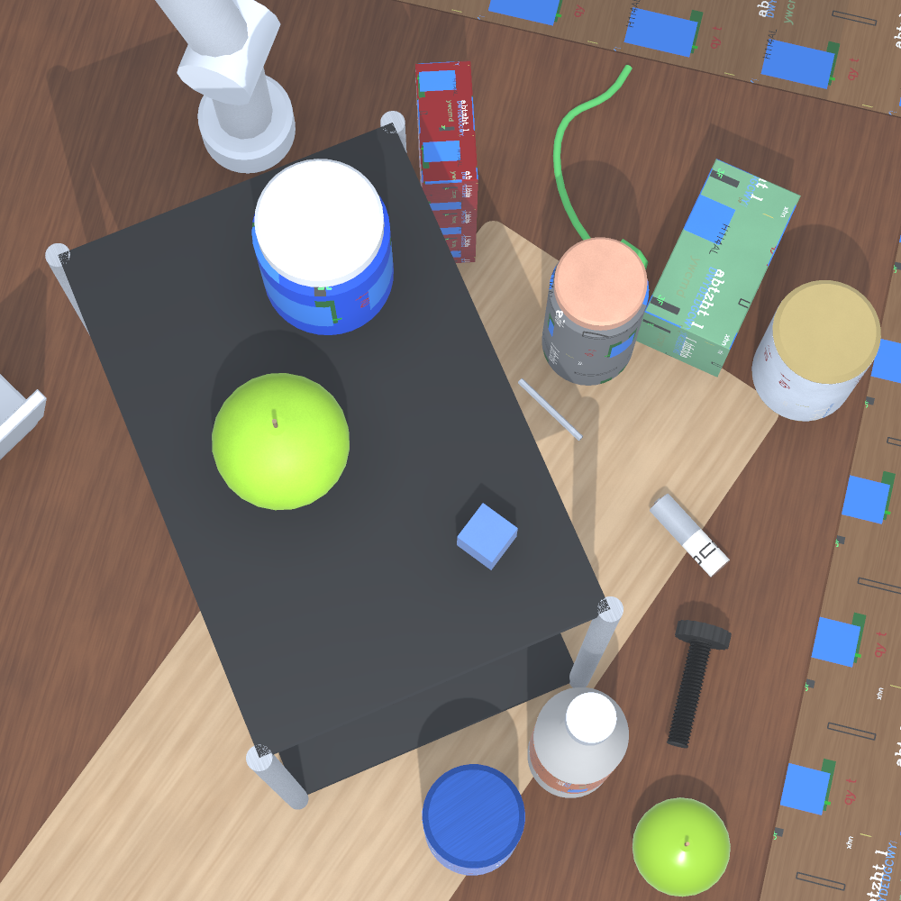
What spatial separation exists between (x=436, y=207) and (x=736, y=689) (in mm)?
399

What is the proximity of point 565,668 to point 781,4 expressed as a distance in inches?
50.25

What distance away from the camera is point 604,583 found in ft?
4.917

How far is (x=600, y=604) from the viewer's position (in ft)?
3.899

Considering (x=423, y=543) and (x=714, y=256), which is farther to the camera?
(x=714, y=256)

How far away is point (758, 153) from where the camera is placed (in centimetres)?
157.7

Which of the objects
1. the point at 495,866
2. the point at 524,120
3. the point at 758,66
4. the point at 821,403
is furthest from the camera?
the point at 758,66

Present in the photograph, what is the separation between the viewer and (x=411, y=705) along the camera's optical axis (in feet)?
4.811

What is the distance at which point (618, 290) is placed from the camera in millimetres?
1396

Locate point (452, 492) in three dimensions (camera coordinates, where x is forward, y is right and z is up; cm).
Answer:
(120.4, 0.1, -2.4)

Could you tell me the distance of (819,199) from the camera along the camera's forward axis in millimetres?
1568

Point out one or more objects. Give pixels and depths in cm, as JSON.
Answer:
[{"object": "bolt", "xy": [694, 674], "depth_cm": 145.8}, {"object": "box", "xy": [449, 151], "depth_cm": 139.6}]

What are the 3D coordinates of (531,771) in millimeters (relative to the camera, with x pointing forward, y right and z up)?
(1464, 56, -224)

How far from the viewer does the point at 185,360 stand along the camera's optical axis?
1222mm

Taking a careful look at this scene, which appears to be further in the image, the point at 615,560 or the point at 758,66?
the point at 758,66

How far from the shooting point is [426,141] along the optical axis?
1398 mm

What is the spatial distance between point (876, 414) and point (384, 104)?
98.3 centimetres

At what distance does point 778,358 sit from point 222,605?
0.456 metres
